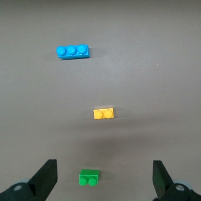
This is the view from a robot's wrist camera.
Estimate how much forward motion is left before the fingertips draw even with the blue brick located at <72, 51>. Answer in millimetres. Looking down the gripper's axis, the fingertips are behind the blue brick located at <72, 51> by 340 mm.
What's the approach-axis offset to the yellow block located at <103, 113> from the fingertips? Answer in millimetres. To be level with the yellow block located at <103, 113>, the gripper must still advance 350 mm.
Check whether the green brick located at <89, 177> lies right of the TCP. No
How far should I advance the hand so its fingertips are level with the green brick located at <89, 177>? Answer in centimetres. Along where the gripper points, the separation between its tips and the green brick located at <89, 177> is 35.3 cm.
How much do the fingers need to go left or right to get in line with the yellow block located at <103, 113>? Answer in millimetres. The left/right gap between the gripper fingers and the yellow block located at <103, 113> measures 28 mm left.
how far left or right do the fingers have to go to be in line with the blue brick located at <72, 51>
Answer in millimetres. The TCP must translate sideways to align with the blue brick located at <72, 51>, by 121 mm left.
